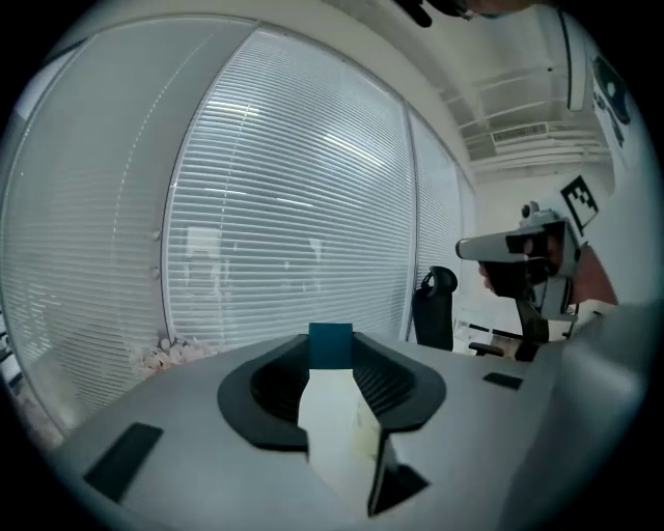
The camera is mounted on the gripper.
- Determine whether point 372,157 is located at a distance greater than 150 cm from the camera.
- no
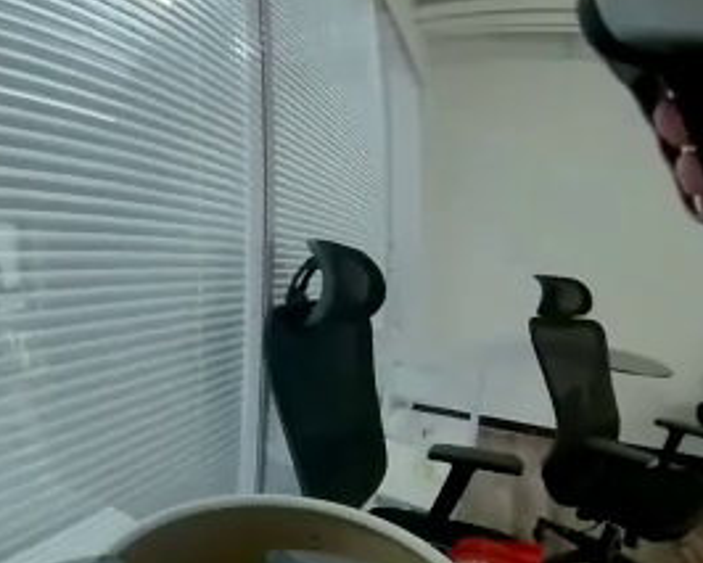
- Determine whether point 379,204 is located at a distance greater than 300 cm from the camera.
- no
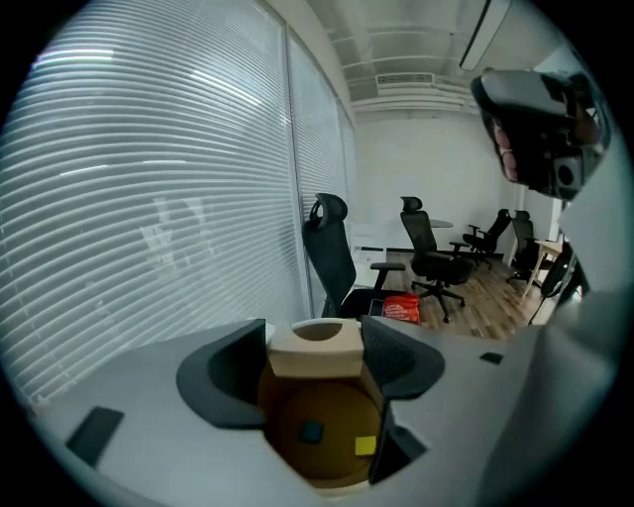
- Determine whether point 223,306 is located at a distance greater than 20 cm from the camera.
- yes
